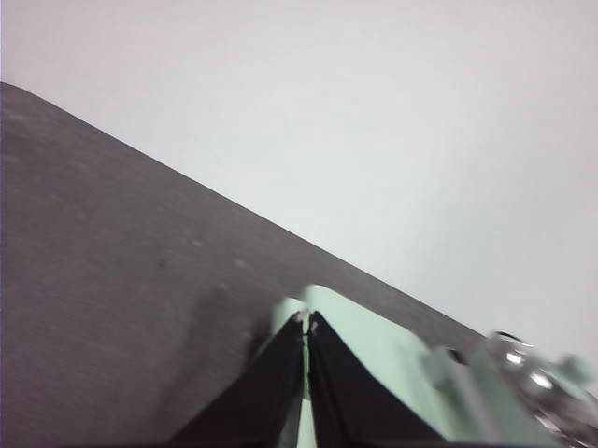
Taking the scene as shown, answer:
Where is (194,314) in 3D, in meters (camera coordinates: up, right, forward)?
(-0.095, -0.118, 0.453)

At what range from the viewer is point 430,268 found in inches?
33.19

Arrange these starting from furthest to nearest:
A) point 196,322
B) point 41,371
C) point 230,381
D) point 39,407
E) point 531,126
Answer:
point 531,126
point 196,322
point 230,381
point 41,371
point 39,407

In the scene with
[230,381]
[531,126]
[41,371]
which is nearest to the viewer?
[41,371]

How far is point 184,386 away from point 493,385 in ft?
0.95

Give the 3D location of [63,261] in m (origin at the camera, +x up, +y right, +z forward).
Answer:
(-0.036, -0.233, 0.409)

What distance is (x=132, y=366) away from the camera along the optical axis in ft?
1.17

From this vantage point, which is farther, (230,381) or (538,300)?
(538,300)

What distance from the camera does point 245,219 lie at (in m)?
0.73

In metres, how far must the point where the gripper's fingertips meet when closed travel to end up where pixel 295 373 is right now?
0.03

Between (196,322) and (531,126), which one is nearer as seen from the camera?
(196,322)

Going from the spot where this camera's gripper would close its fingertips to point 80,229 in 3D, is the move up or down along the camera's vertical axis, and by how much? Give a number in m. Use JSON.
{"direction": "up", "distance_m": 0.025}

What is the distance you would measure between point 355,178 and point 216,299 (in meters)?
0.37

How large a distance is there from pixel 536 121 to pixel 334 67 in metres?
0.36

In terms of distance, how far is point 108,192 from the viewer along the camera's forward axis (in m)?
0.56

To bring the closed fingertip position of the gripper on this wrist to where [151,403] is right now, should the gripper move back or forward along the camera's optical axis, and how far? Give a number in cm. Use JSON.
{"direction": "forward", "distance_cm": 21.4}

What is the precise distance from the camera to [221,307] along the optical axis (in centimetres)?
48.9

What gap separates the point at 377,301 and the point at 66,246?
19.53 inches

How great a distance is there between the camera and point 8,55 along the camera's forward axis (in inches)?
25.64

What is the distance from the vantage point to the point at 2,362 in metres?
0.30

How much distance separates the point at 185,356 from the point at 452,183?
0.57 metres

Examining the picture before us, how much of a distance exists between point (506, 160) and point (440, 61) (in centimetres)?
21.6

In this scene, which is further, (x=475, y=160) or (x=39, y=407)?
(x=475, y=160)

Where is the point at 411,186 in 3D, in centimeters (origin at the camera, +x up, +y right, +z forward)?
(7.0, 19.2, 77.0)

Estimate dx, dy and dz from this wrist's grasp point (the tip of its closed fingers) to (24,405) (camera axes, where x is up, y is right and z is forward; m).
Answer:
(-0.091, -0.188, 0.159)

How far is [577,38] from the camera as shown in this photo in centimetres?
68.1

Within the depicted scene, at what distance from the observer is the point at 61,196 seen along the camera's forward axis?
0.49 meters
